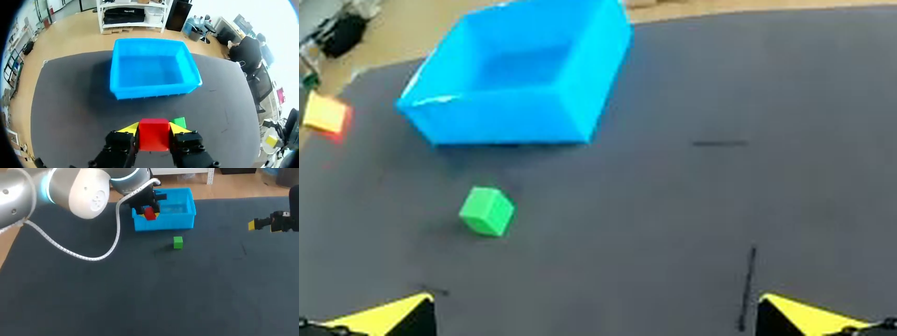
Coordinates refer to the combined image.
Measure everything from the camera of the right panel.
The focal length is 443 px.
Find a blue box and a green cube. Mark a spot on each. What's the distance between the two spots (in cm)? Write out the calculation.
Blue box: pixel (519, 72), depth ≈ 53.1 cm
Green cube: pixel (487, 214), depth ≈ 35.7 cm
Difference in the image plane ≈ 15.0 cm
Depth difference = 53.1 - 35.7 = 17.4 cm
Distance = √(difference in the image plane² + depth difference²) = √(15.0² + 17.4²) = 23.0 cm
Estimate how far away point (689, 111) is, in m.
0.381
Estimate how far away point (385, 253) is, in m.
0.413
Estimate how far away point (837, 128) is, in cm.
30.9
